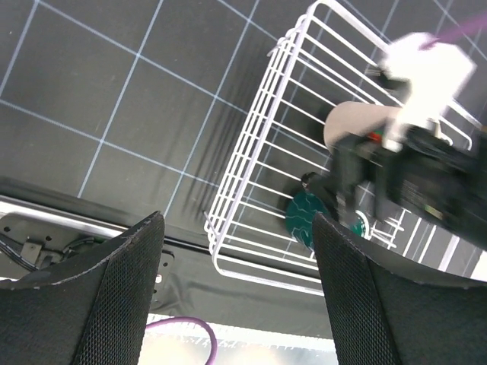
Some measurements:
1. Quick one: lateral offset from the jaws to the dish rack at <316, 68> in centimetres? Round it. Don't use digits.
eleven centimetres right
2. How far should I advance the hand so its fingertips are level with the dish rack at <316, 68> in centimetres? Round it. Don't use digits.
thirty-three centimetres
